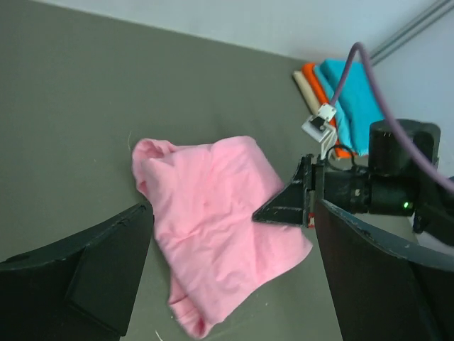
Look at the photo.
- How much lateral travel brings the tool tip in line with the pink t-shirt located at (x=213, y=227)?
- 2.6 cm to the left
- From this vantage point, how far off is the pink t-shirt?
- roughly 38.7 cm
